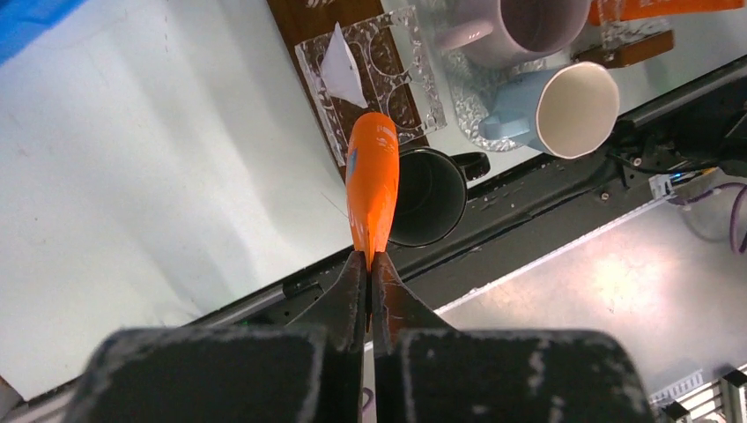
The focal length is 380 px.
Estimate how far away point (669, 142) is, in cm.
47.9
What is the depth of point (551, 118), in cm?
36.9
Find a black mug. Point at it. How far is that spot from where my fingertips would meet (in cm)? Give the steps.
Where the fingertips would meet: at (372, 260), depth ≈ 14.9 cm
Black mug: at (437, 174), depth ≈ 36.8 cm
Forward = object depth − fingertip depth = 36.8 − 14.9 = 21.9 cm
Right of the fingertips ≈ 6.1 cm
Down from the fingertips ≈ -5.6 cm
Distance = √(forward² + right² + down²) = √(21.9² + 6.1² + (-5.6)²) = 23.4 cm
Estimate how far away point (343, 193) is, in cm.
43.5
